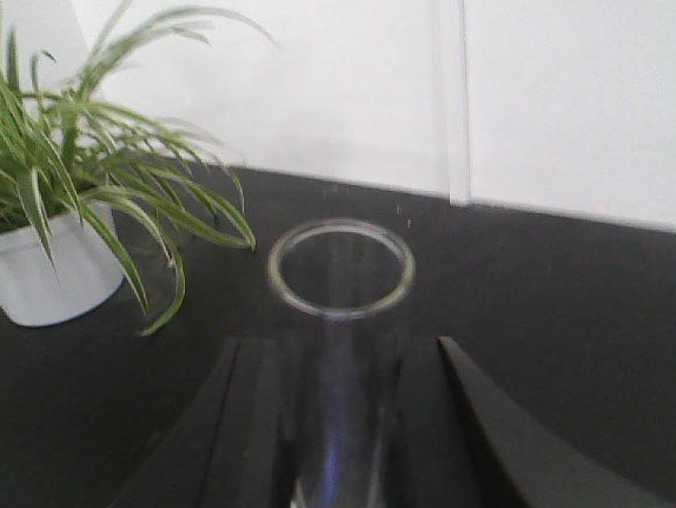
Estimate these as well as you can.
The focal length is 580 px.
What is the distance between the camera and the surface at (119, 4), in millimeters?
978 millimeters

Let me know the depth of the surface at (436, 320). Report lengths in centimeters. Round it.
59 centimeters

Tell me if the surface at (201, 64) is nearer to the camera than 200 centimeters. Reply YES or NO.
YES

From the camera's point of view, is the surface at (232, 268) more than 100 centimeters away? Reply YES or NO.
NO

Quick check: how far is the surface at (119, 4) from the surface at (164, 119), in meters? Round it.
0.20 meters

